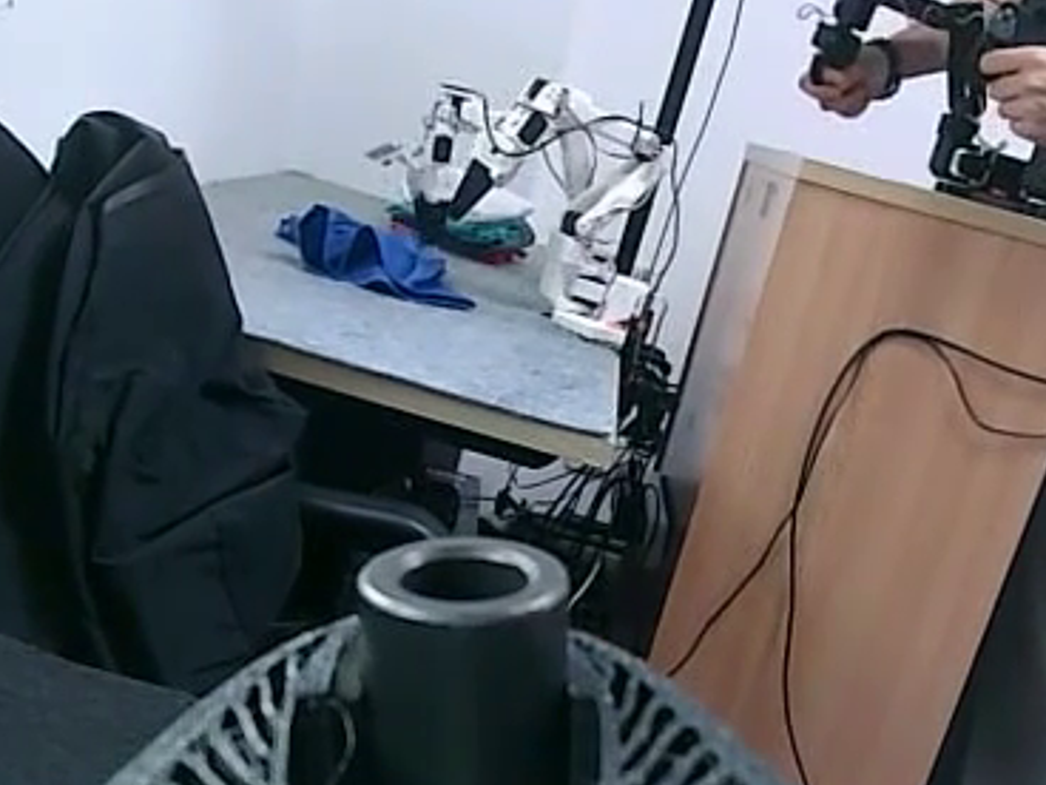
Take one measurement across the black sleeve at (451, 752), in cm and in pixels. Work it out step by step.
Physical span ≈ 2.0 cm
Endpoints: (353, 752), (569, 752)
Span in pixels = 569 - 353 = 216 px
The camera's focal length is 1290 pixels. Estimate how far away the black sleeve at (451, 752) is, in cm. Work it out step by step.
Distance = focal length * physical span / span in pixels = 1290 * 2.0 / 216 = 11.9 cm
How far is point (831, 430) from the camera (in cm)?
106.3
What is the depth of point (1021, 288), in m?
1.005
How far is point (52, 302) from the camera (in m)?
0.728
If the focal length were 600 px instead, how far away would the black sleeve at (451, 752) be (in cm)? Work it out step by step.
Distance = focal length * physical span / span in pixels = 600 * 2.0 / 216 = 5.6 cm
